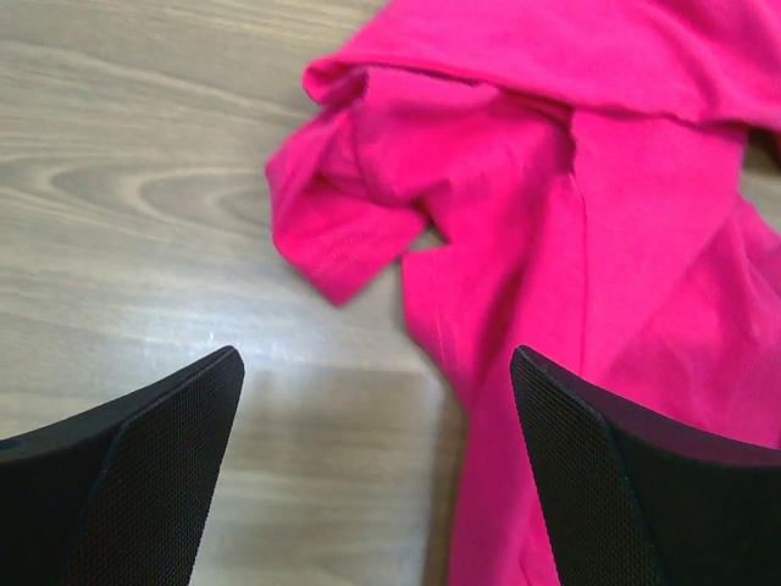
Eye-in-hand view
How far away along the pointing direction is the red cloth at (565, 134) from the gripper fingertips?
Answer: 5 inches
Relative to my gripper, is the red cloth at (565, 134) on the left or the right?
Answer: right
